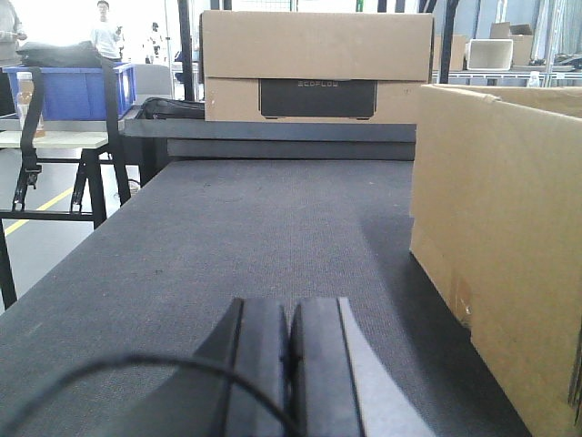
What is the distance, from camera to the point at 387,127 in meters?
1.020

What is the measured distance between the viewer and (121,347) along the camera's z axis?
0.379 metres

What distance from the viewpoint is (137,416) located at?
6.7 centimetres

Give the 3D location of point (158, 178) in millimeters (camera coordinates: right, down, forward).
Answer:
(-239, -39, 890)

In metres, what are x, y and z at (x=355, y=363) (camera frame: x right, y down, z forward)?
(0.013, 0.030, 0.082)

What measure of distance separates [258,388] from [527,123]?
0.261 metres

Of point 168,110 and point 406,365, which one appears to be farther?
point 168,110

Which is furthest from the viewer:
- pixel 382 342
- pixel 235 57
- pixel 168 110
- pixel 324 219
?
pixel 168 110

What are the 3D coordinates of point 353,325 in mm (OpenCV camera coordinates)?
(15, 26, 93)

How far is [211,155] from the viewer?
1.051 meters

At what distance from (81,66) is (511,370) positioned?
163.3 cm

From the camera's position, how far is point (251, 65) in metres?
0.994

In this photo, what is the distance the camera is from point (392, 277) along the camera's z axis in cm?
49.6

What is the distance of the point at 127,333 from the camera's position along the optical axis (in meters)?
0.398

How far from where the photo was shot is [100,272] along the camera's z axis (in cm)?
51.1

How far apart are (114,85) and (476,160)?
4.269 feet

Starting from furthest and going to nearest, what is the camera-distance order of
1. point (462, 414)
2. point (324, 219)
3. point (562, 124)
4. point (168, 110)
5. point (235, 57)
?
point (168, 110)
point (235, 57)
point (324, 219)
point (462, 414)
point (562, 124)

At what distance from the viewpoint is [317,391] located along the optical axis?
74 mm

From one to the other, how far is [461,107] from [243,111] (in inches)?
27.65

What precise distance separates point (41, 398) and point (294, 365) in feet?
1.044

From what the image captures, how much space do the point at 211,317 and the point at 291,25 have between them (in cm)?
74.1

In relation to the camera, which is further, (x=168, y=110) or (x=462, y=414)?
(x=168, y=110)

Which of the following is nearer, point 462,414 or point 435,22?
point 462,414
